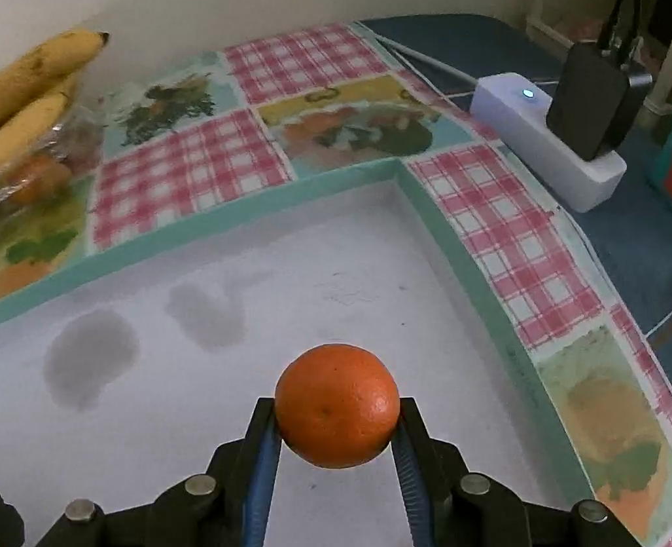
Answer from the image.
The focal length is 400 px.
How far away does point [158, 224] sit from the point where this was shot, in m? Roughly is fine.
The depth is 0.21m.
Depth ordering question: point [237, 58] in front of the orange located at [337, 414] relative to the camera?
No
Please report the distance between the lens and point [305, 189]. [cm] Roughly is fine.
18cm, roughly.
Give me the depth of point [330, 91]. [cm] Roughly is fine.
I'd say 28cm.
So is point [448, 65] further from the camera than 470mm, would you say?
No
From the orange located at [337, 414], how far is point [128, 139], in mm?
Roughly 278mm in a straight line.
